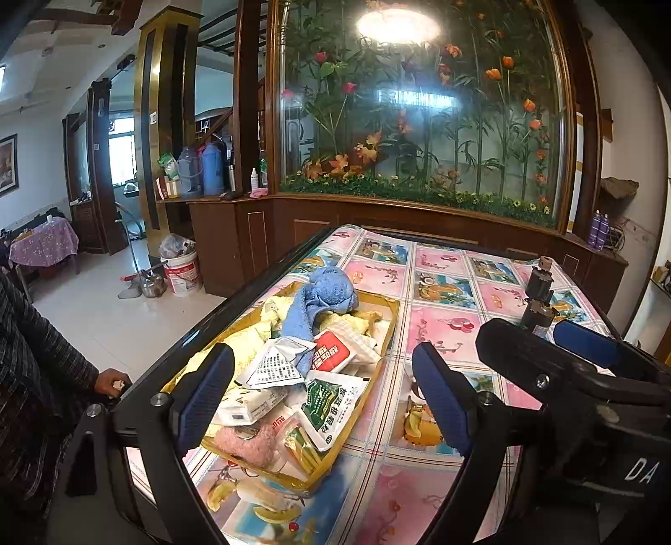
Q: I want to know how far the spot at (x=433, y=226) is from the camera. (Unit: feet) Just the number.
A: 4.3
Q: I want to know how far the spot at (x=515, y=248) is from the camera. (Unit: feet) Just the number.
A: 3.9
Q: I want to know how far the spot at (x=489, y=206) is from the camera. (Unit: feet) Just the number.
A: 4.0
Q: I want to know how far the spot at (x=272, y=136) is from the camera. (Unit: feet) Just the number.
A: 4.6
